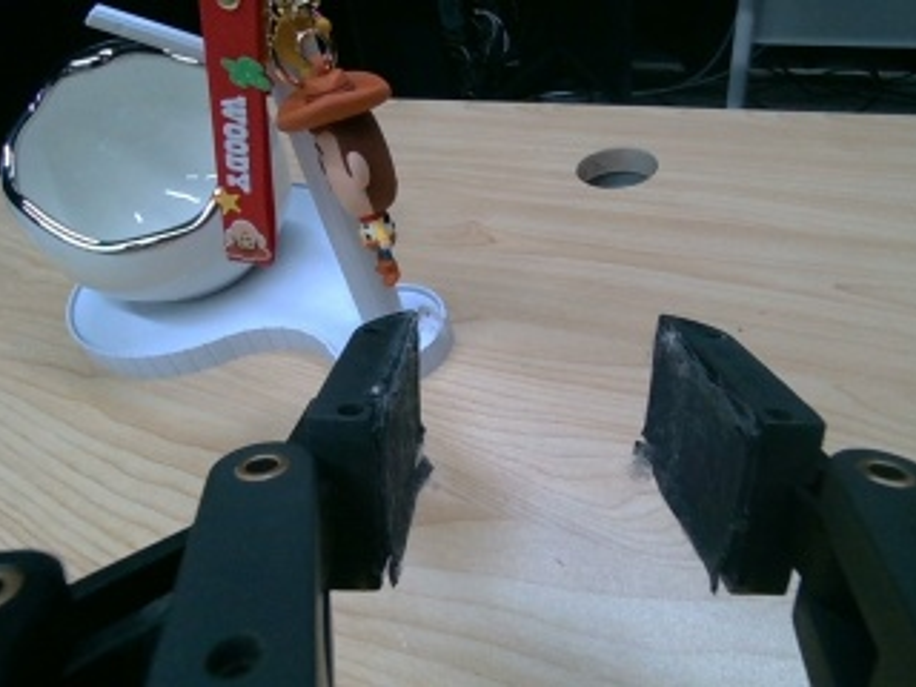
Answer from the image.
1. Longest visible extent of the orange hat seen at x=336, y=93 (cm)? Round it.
3
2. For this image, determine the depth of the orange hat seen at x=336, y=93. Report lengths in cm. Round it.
18
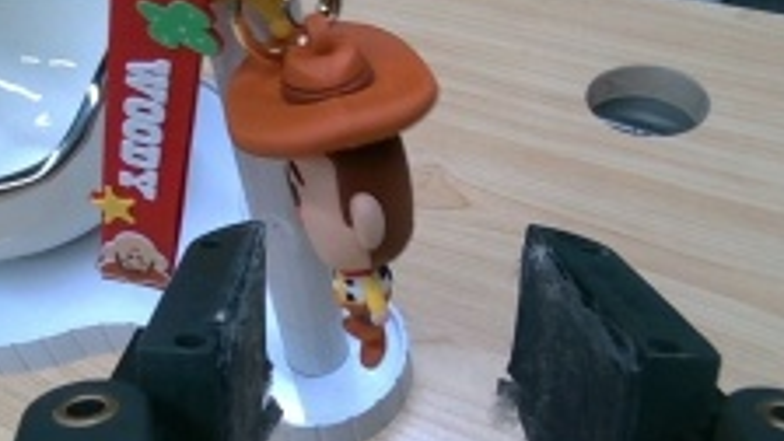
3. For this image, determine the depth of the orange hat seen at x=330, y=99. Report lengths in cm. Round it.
12
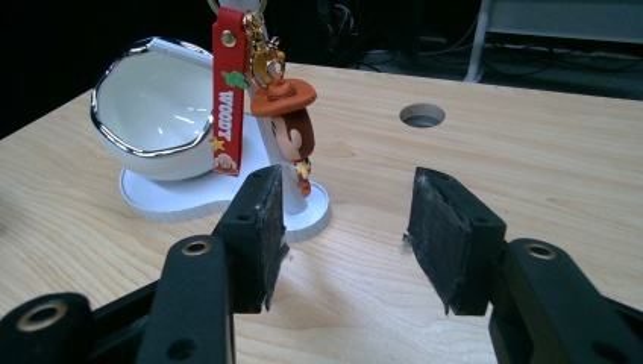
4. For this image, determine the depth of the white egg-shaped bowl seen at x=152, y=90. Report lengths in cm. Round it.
33
